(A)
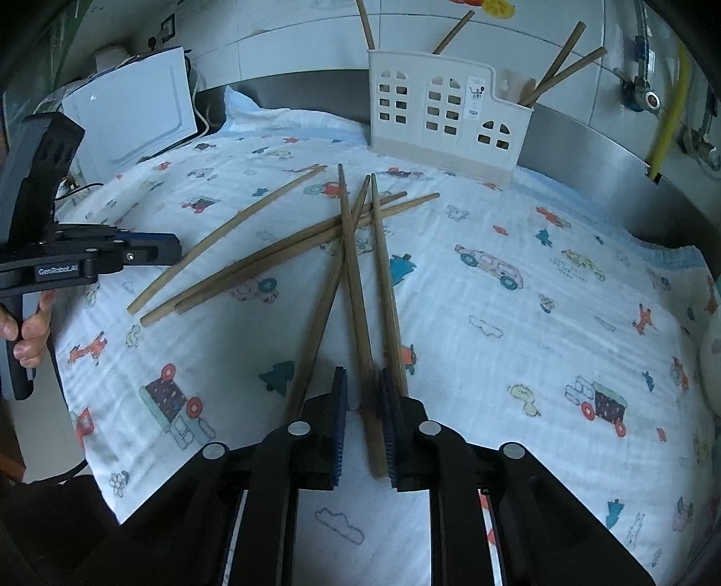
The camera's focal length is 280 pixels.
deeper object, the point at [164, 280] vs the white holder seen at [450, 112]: The white holder seen at [450, 112].
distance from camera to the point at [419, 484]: 7 cm.
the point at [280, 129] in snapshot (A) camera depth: 41 cm.
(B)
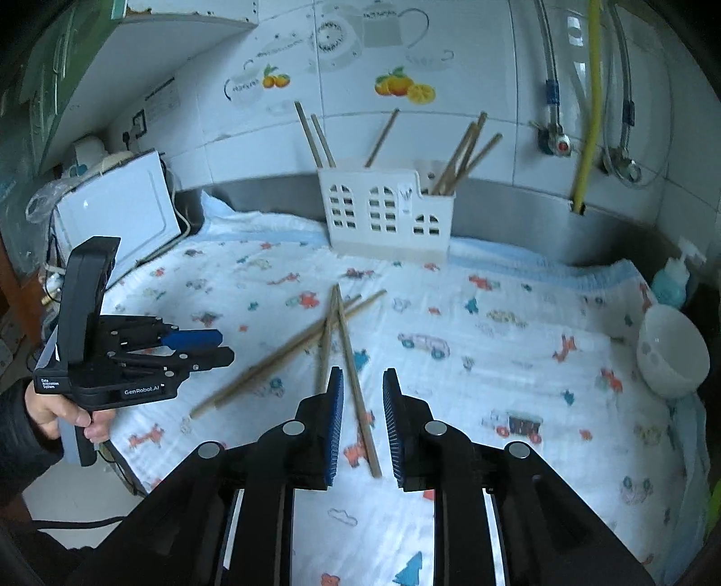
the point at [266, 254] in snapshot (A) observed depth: 18 cm.
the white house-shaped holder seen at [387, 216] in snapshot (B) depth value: 37 cm.
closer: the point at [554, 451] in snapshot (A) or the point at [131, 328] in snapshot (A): The point at [554, 451] in snapshot (A).
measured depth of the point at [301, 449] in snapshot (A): 7 cm.
